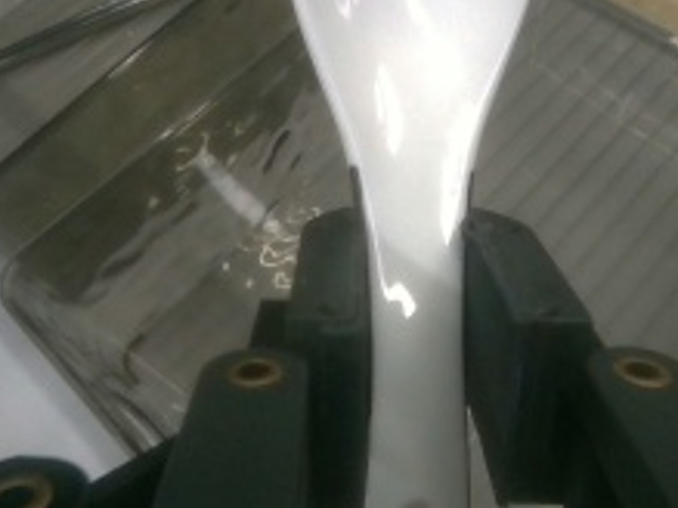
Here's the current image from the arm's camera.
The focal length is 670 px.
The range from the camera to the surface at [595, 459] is 6.9 centimetres.
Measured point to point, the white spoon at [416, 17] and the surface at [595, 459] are 6.0 centimetres apart.
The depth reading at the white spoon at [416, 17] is 9.1 centimetres.
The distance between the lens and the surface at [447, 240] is 9.3 centimetres.
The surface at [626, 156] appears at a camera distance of 25.7 centimetres.
